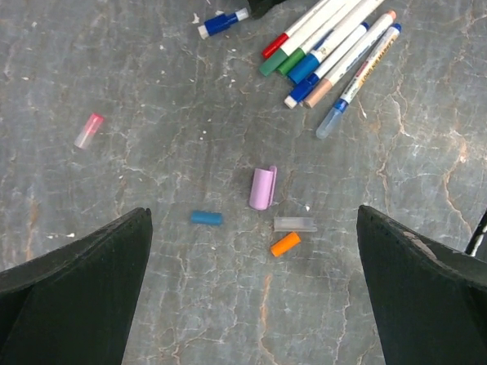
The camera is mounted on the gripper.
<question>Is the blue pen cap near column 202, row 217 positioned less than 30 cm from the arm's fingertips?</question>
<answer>yes</answer>
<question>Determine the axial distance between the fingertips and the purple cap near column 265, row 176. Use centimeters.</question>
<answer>around 13.3 cm</answer>
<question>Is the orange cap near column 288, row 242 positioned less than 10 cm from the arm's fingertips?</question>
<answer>no</answer>
